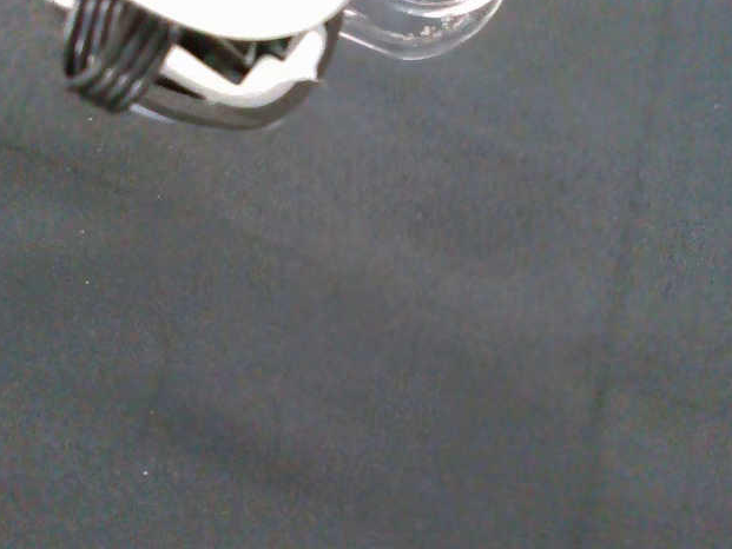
point (386, 394) depth value: 20.2 cm
point (717, 285) depth value: 24.4 cm
point (719, 209) depth value: 25.8 cm
point (68, 383) depth value: 18.5 cm
point (604, 233) depth value: 24.2 cm
